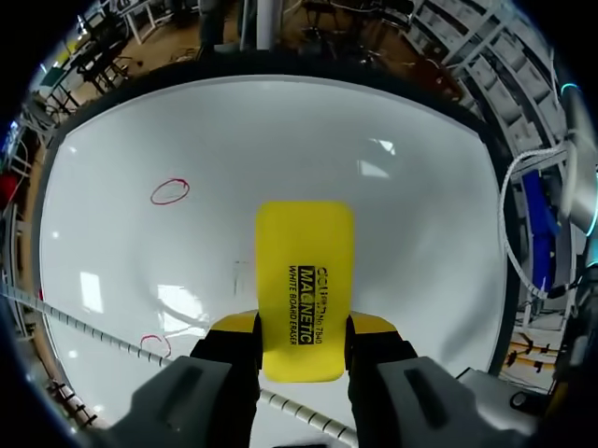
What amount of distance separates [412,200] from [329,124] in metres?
0.119

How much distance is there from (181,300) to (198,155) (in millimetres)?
136

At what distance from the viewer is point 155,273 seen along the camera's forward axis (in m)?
0.140

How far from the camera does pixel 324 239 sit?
99 millimetres

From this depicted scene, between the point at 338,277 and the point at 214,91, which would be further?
the point at 214,91

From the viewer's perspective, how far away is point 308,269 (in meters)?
0.095

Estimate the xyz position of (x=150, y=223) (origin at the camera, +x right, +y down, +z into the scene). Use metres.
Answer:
(-0.146, -0.005, 0.146)

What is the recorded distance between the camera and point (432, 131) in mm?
211

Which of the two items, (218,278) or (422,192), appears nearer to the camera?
(218,278)

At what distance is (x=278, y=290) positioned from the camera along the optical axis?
92 mm

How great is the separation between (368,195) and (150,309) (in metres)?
0.238

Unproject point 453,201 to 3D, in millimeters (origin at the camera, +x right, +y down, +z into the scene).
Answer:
(192, -35, 198)

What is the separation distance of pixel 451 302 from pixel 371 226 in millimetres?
151

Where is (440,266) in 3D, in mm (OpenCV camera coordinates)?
(155, 43, 181)

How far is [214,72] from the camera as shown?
18.0cm

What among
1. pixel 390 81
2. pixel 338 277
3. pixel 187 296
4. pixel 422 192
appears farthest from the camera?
pixel 390 81

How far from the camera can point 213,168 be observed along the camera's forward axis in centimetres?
16.2

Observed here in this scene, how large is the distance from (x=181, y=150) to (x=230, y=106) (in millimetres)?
70

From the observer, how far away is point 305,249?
0.317 ft

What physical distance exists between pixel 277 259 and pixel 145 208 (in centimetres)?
15.6

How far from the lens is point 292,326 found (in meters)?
0.089

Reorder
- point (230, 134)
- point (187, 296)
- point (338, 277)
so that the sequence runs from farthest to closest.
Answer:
point (230, 134) → point (187, 296) → point (338, 277)

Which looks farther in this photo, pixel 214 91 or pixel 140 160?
pixel 214 91
